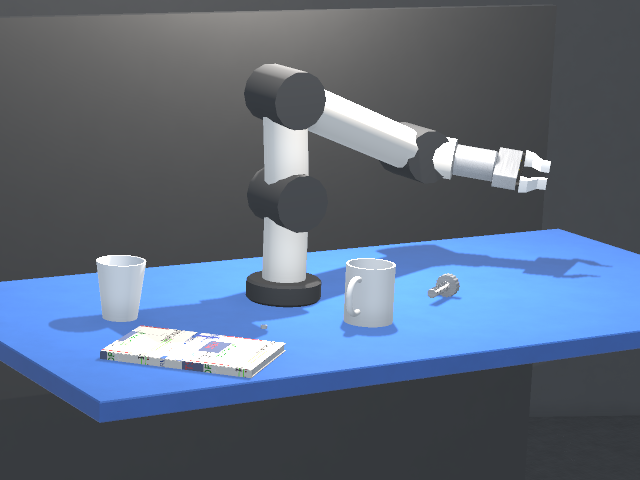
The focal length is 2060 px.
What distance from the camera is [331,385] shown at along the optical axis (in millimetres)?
2960

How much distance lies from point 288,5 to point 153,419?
2.133m

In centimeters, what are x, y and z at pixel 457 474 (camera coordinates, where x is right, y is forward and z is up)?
(27.3, 408.7, -46.6)

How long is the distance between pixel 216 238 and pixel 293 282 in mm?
383

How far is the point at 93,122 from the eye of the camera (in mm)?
3497

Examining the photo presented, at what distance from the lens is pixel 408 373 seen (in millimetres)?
3030

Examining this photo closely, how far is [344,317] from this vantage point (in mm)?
3234

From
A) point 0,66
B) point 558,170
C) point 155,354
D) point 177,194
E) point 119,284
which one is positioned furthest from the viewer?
point 558,170

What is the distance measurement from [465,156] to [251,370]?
838mm

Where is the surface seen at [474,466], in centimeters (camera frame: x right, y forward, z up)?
(30.9, 410.6, -45.3)

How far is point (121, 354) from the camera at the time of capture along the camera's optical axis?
2955mm

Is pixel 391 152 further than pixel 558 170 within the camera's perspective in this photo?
No

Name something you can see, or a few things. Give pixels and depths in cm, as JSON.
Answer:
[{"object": "book", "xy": [194, 351], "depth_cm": 298.1}, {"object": "bolt", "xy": [445, 286], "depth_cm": 339.7}]

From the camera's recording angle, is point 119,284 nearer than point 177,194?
Yes

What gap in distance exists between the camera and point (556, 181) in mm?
5827

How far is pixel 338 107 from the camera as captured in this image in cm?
335.4

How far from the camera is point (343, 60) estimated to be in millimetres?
3741

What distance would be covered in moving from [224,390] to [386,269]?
1.443ft
